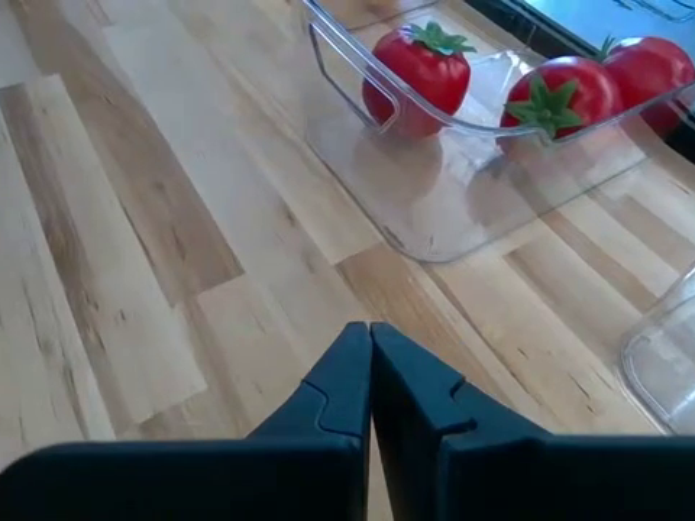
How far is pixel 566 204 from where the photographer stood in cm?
31.3

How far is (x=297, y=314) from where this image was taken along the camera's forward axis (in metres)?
0.248

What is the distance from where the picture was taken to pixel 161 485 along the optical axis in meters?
0.034

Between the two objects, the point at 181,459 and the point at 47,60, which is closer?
the point at 181,459

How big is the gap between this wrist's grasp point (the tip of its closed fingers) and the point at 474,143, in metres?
0.119

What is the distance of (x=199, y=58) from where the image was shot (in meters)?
0.369

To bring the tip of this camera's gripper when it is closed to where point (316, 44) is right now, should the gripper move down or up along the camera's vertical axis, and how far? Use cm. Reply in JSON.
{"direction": "up", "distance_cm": 13.1}

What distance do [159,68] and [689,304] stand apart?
0.380 meters

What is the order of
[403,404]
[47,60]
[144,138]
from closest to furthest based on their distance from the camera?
1. [403,404]
2. [144,138]
3. [47,60]

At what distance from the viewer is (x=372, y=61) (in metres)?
0.203

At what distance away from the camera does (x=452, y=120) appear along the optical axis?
0.616ft

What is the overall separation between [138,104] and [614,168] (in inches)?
13.35

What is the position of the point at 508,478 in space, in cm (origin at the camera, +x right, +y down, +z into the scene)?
(1.5, 2.0, 4.3)

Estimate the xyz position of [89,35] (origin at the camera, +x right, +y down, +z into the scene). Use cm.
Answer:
(-21.1, -18.4, 37.4)

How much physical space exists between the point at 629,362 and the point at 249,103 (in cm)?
29.2

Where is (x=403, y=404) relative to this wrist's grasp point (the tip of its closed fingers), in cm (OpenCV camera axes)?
(0.2, 0.4, -3.5)

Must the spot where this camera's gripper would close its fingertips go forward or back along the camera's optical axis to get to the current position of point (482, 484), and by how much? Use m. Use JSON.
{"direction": "back", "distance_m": 0.061}

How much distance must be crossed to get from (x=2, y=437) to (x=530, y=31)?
0.469m

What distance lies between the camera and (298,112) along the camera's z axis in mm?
341

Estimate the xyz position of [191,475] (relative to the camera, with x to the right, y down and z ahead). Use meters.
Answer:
(-0.011, 0.016, 0.034)

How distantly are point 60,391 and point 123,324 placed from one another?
0.041 metres

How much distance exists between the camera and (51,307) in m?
0.235

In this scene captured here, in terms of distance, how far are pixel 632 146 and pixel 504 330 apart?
0.166m

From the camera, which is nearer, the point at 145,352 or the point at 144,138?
the point at 145,352

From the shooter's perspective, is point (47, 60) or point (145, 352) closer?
point (145, 352)

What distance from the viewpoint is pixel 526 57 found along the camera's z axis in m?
0.409

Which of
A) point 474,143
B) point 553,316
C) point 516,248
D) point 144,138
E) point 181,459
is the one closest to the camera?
point 181,459
